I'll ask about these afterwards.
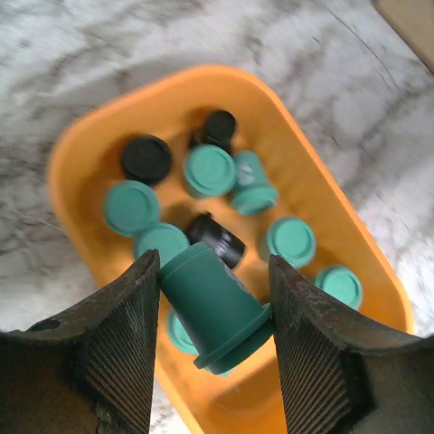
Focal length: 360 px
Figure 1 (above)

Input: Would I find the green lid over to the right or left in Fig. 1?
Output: left
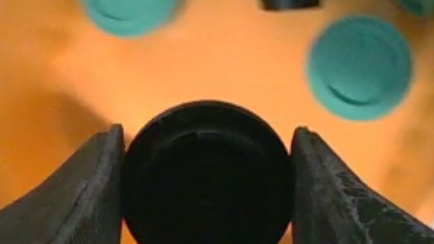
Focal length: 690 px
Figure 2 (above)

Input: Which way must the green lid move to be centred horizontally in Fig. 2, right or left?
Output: left
